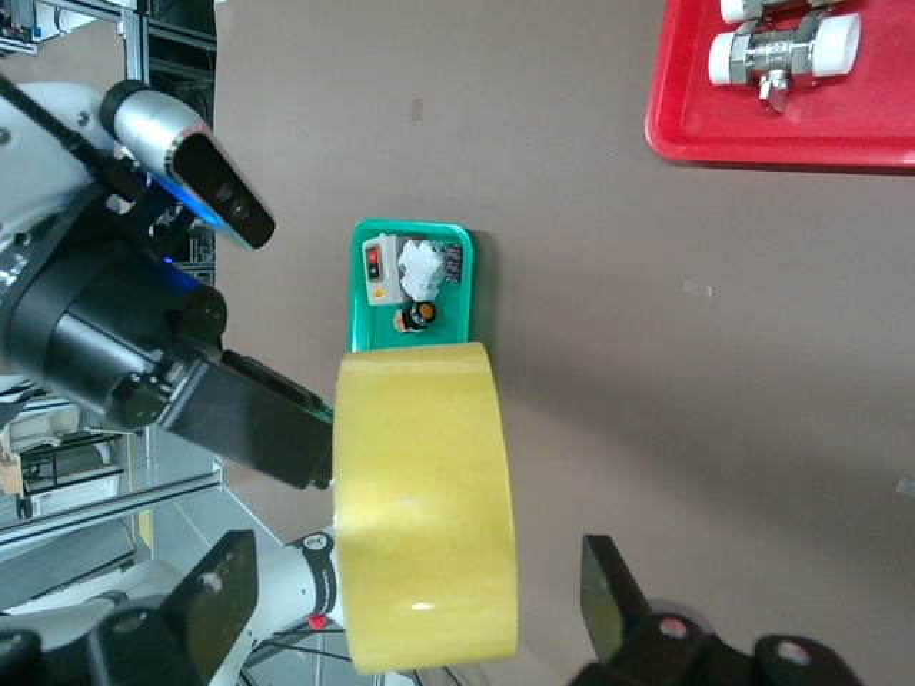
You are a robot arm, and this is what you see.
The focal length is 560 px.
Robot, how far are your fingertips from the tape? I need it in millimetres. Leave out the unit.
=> 25
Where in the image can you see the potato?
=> Not in this picture
